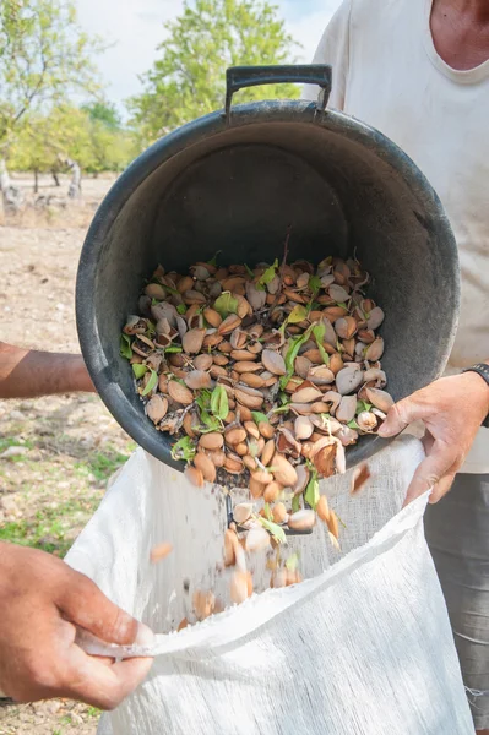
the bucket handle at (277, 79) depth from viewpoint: 123.1 centimetres
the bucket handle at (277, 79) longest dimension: 11.5 centimetres
